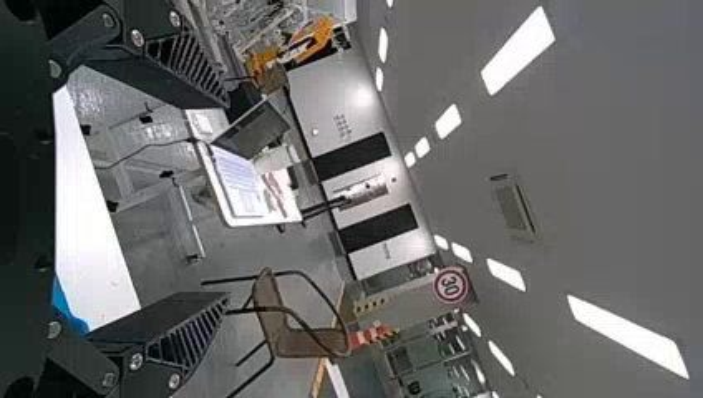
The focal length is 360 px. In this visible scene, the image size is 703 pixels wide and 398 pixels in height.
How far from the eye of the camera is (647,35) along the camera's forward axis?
1.881 meters

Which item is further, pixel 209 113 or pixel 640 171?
pixel 640 171

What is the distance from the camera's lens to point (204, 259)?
2352 millimetres

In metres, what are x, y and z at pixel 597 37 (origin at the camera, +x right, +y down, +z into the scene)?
(1.479, -0.985, 2.194)

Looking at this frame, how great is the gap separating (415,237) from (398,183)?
165.7 centimetres

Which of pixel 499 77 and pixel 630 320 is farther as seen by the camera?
pixel 499 77

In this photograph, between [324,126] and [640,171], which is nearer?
[640,171]

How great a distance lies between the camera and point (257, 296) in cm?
177.3

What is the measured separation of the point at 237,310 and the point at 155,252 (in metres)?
0.565

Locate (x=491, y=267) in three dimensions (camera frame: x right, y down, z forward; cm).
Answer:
(221.0, 116.2, 591.0)

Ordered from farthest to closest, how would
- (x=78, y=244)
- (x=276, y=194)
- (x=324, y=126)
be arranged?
(x=324, y=126), (x=276, y=194), (x=78, y=244)

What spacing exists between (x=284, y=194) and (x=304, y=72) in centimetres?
816.1

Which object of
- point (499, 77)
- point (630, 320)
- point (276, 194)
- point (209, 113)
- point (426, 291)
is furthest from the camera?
point (426, 291)

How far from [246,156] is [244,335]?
1610 mm

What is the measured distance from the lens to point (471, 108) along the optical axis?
14.735 feet

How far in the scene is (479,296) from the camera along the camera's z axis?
745.8 centimetres

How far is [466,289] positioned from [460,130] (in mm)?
2226

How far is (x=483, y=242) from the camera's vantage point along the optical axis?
601.4 centimetres

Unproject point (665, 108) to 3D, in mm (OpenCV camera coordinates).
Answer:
(1664, -479, 1927)

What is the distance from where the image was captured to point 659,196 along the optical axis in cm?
217.6

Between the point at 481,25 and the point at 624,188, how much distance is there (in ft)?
6.666

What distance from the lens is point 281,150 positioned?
5.207 ft

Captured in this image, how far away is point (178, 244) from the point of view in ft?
6.887
